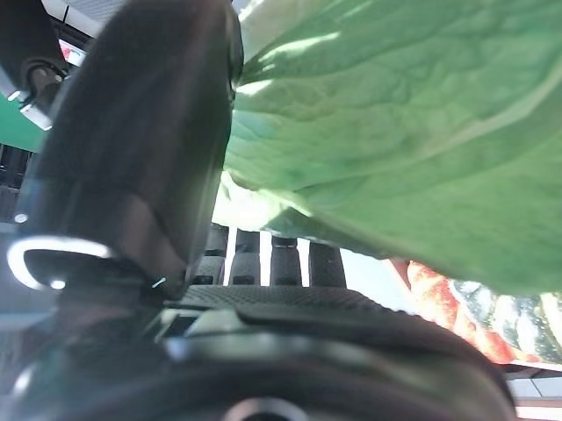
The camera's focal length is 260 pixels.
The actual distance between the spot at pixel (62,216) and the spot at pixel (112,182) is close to 10 millimeters.
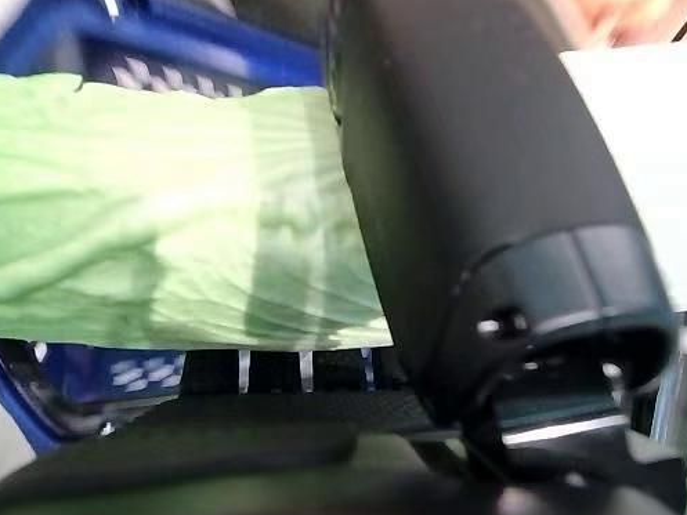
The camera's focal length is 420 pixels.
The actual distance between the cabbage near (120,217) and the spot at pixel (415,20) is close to 73 millimeters.
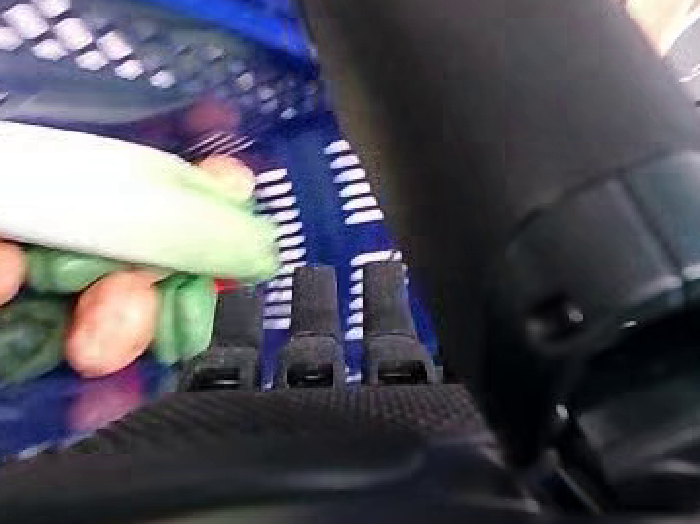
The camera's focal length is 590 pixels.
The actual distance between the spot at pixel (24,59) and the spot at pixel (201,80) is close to 117 millimeters.
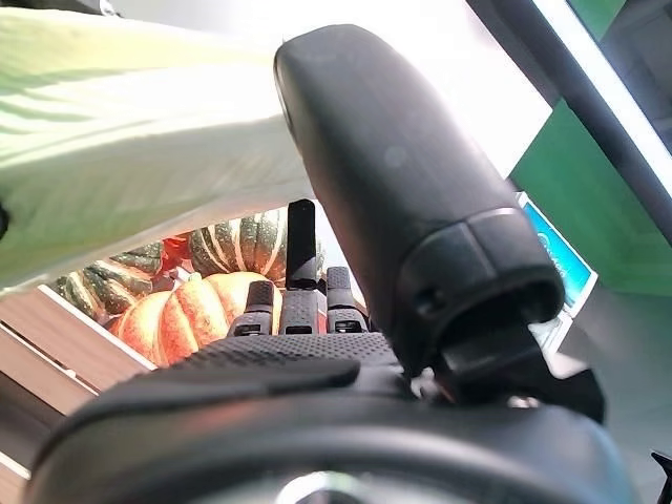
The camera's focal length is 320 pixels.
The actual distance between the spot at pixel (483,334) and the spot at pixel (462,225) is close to 19 millimeters.
